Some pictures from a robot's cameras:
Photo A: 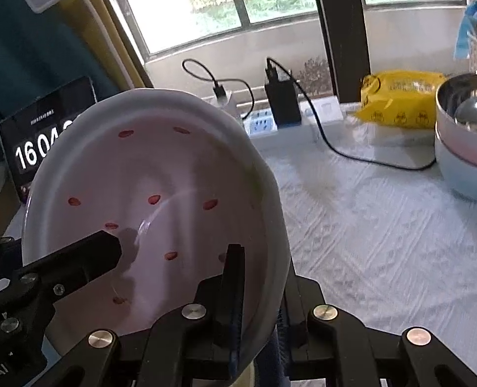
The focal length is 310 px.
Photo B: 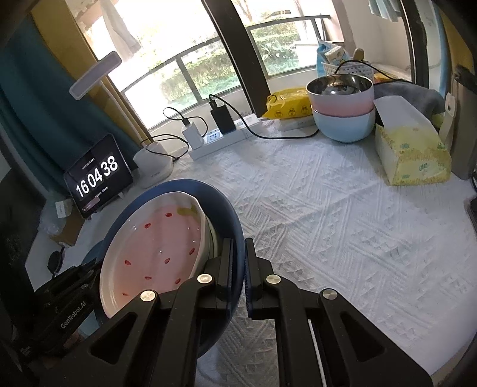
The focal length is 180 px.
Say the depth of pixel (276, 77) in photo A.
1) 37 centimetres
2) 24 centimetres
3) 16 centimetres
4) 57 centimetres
1)
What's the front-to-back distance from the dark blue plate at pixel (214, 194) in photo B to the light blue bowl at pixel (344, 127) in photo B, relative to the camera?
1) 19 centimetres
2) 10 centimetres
2)
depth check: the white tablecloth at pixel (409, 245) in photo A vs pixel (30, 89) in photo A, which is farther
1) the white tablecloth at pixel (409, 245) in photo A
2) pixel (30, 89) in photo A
2)
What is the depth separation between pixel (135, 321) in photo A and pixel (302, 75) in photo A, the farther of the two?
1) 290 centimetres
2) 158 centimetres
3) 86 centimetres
2)
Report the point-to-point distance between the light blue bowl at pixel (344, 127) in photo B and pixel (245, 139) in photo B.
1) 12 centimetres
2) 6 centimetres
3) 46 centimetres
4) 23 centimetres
4)
